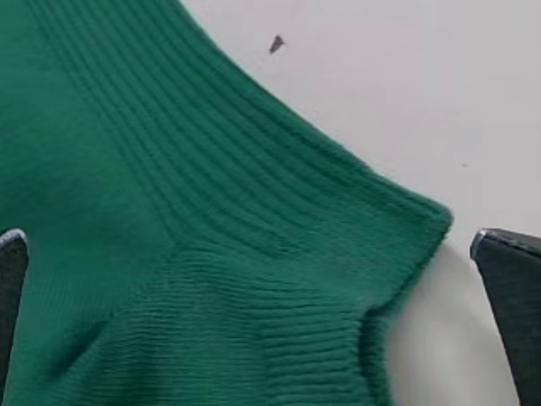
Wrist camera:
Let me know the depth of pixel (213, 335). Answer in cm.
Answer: 13.4cm from the camera.
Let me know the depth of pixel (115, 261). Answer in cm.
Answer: 14.5cm from the camera.
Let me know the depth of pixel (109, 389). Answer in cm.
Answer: 12.8cm from the camera.
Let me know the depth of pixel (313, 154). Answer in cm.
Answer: 15.4cm from the camera.
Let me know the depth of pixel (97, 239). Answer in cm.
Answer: 14.8cm from the camera.
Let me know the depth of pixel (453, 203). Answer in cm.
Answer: 15.2cm from the camera.
